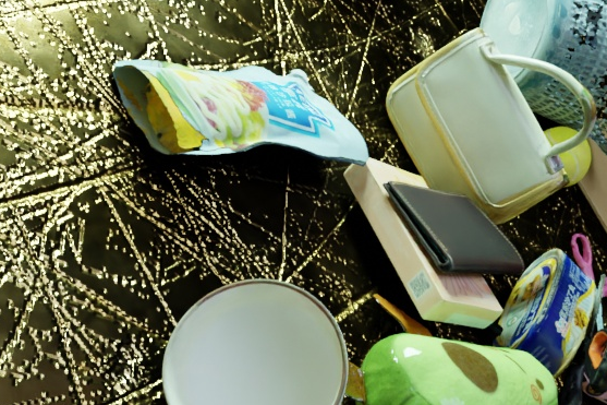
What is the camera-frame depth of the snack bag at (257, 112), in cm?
76.0
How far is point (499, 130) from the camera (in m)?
0.860
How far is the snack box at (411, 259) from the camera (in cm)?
82.7
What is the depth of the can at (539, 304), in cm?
91.4
